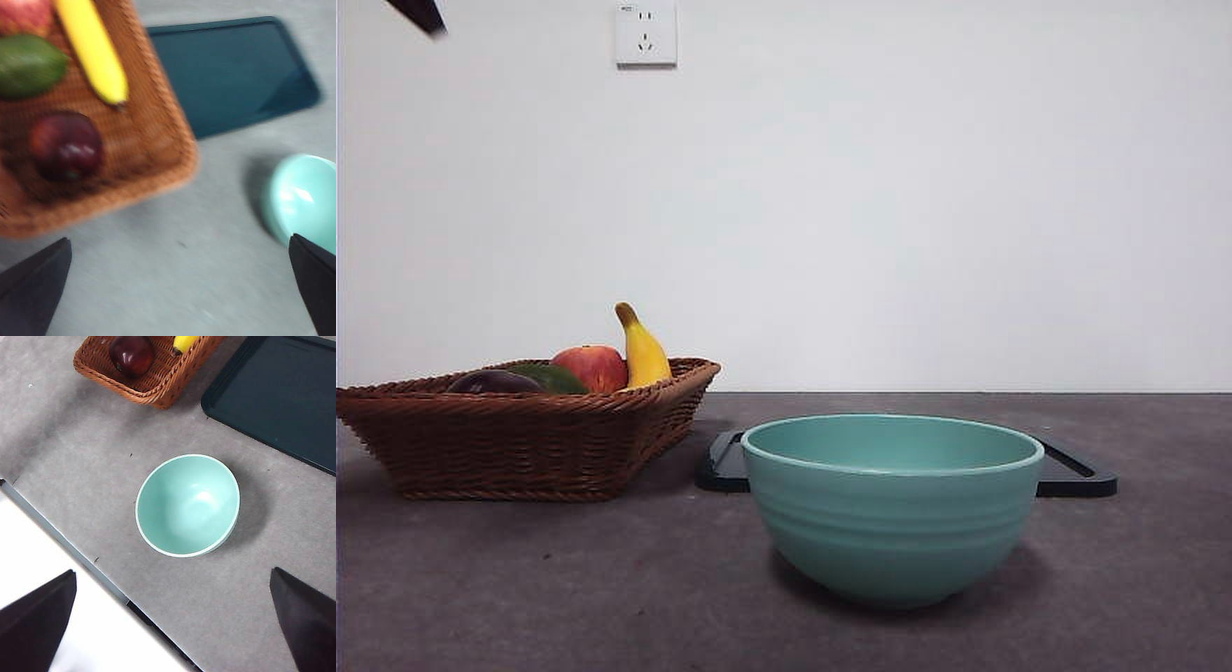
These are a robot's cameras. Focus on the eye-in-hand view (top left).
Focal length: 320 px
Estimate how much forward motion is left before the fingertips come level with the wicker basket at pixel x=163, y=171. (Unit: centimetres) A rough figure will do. 18 centimetres.
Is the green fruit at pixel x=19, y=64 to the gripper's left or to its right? Left.
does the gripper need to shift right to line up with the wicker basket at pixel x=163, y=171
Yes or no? No.
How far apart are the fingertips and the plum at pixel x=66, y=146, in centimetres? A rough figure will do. 19 centimetres.
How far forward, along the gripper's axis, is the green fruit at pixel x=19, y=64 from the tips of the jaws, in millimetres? 198 millimetres.
